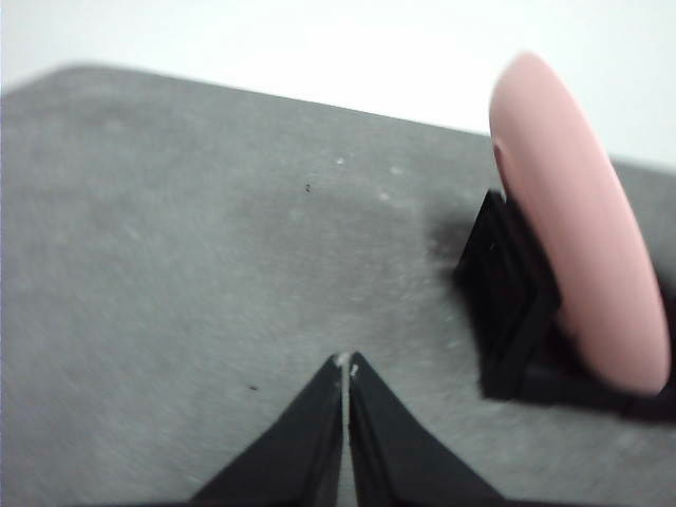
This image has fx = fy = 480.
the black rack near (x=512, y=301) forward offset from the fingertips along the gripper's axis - 144mm
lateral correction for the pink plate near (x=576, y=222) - Right
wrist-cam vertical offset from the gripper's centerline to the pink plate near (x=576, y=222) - Up by 9mm
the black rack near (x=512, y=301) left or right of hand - Right
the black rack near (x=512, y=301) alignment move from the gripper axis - Right by 95mm, then down by 51mm
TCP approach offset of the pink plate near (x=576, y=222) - 102mm
